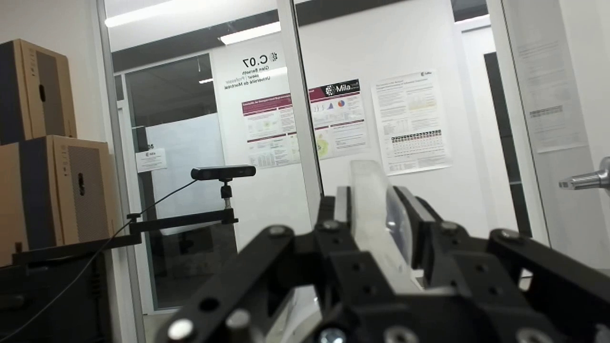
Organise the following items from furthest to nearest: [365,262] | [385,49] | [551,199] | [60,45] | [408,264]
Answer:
[385,49] → [60,45] → [551,199] → [408,264] → [365,262]

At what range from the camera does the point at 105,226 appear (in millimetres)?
1687

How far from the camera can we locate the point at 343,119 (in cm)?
293.5

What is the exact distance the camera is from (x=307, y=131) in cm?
168.6

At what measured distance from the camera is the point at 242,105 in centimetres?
308.3

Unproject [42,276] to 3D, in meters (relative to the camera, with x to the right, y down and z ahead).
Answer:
(-1.080, 0.431, 1.441)

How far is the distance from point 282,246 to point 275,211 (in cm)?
299.1

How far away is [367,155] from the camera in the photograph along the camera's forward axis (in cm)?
292.2

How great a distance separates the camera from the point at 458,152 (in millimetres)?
2796

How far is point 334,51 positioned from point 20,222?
93.60 inches

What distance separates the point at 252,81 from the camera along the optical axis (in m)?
3.05

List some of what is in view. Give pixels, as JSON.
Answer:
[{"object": "cup", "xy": [369, 209]}]

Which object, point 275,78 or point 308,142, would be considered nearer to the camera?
point 308,142

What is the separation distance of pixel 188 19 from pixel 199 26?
0.12 meters

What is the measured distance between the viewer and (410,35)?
2.80 meters

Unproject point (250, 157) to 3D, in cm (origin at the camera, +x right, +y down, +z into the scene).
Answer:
(-47.5, -12.6, 310.3)

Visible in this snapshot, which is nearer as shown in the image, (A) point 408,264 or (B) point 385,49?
(A) point 408,264

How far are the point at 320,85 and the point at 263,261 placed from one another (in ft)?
9.68
